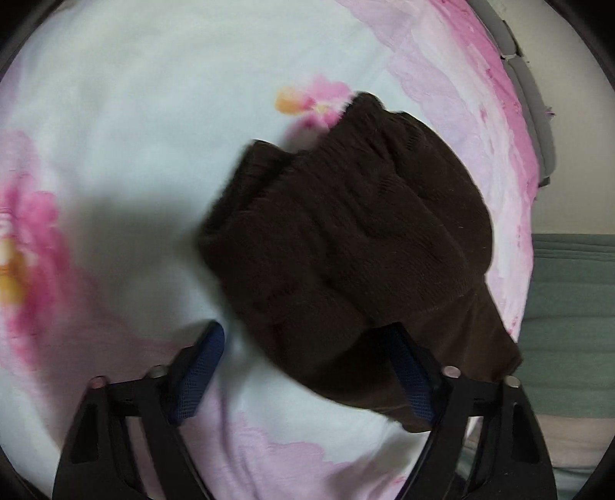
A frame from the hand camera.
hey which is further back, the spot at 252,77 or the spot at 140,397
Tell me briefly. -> The spot at 252,77, by depth.
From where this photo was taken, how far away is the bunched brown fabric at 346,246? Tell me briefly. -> I'd say 9.7 centimeters.
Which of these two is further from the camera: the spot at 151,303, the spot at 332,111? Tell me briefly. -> The spot at 332,111, I'd say.
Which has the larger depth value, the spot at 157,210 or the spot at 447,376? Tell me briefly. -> The spot at 157,210.
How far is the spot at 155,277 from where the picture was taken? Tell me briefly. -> I'd say 9.2 centimeters.
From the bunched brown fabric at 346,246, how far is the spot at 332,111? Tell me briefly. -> I'd say 9.1 centimeters.
